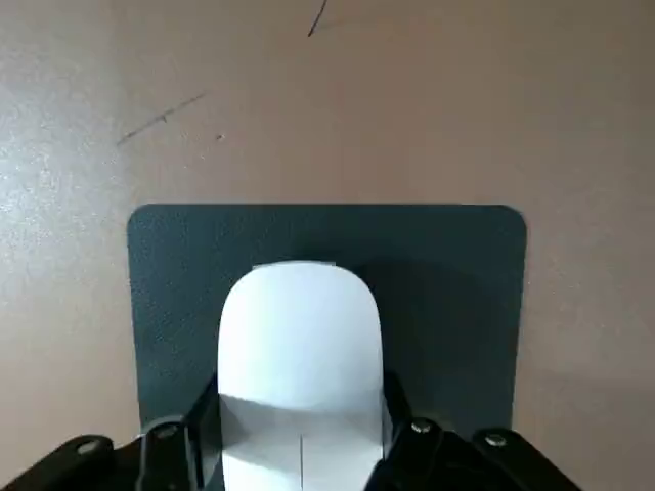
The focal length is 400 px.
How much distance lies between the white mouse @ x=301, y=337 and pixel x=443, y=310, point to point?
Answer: 64 mm
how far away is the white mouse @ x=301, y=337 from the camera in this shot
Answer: 134 mm
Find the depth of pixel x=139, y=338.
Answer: 171 mm
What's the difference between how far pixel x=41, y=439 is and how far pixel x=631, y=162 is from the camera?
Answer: 29 mm
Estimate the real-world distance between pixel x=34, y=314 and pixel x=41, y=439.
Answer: 60 mm
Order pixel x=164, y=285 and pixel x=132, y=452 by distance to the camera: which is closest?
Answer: Pixel x=132, y=452
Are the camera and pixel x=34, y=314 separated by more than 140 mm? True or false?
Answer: True
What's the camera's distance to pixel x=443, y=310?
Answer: 163 mm
